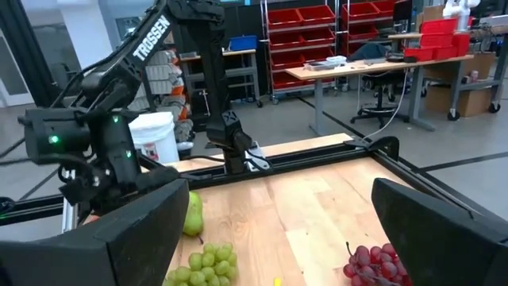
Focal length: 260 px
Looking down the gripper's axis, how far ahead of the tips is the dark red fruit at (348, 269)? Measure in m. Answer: roughly 0.176 m
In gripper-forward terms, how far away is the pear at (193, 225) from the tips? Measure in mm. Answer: roughly 296 mm
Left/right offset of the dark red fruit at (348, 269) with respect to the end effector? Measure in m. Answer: 0.119 m right
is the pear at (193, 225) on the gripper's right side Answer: no
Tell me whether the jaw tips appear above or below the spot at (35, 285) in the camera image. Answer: above
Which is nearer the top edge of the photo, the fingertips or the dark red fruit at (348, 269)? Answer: the fingertips
